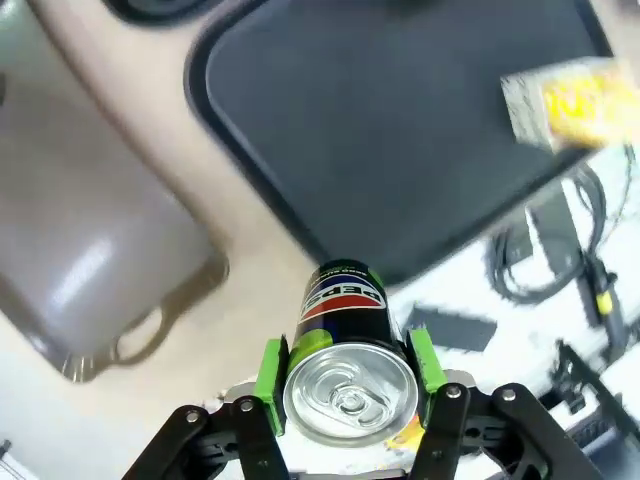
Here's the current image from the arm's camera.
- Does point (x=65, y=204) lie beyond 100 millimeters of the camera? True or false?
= true
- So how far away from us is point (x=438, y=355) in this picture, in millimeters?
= 557
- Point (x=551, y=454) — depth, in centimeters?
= 6.7
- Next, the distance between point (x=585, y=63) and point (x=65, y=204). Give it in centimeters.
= 49.4
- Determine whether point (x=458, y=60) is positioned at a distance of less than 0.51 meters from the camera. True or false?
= true
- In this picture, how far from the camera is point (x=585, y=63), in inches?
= 9.3
